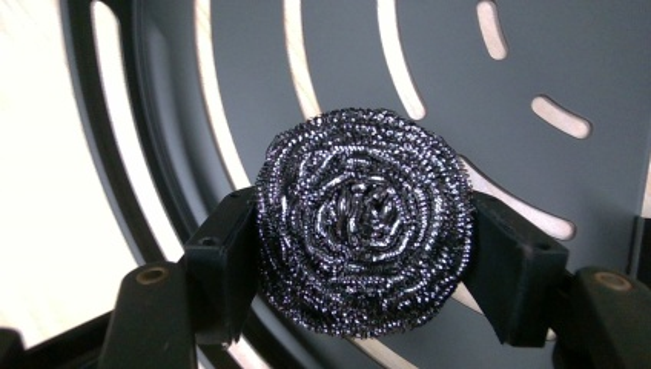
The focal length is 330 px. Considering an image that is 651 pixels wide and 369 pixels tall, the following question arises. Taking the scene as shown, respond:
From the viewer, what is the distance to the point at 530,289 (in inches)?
2.55

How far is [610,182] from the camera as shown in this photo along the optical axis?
129 mm

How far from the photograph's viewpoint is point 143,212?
149 millimetres

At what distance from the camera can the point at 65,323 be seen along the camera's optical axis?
0.504 feet

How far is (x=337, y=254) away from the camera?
6.8 cm

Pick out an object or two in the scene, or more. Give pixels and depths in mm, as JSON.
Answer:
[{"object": "round steel-wool scourer", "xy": [363, 223], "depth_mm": 67}, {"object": "dark grey corner caddy", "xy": [430, 69], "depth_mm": 136}]

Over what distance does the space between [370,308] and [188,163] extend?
10.8 centimetres

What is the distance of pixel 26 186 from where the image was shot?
6.12 inches

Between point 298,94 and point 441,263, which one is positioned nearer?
point 441,263

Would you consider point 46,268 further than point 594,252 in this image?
Yes

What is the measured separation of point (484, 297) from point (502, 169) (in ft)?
0.232

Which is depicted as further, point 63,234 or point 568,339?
point 63,234

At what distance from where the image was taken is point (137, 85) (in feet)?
0.482

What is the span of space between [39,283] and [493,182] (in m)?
0.208

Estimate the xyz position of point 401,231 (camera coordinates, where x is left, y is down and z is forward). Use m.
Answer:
(-0.016, 0.009, 0.068)

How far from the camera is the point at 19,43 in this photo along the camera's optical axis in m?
0.156

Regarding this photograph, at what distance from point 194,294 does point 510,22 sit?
0.488 ft

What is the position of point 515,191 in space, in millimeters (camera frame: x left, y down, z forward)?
(-77, 2, 133)
